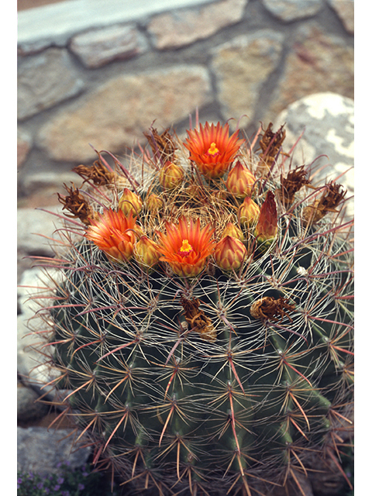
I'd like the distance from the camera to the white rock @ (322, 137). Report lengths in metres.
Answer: 1.161
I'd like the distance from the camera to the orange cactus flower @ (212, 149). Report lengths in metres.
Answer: 0.782
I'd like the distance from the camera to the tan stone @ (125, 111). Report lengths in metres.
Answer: 1.473
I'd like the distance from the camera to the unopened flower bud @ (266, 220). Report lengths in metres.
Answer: 0.715
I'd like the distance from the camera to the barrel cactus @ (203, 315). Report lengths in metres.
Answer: 0.678
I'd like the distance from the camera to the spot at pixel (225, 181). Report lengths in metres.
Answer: 0.788
